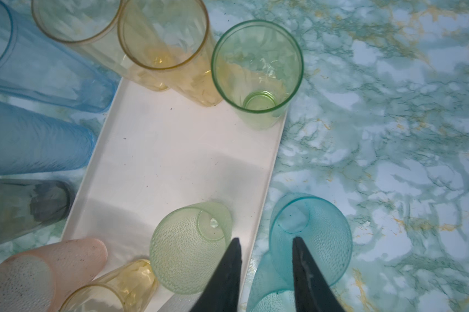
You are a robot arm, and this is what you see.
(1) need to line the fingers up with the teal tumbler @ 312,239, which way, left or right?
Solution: Right.
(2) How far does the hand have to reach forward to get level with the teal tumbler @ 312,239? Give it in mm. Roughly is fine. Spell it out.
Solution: Fifty-nine millimetres.
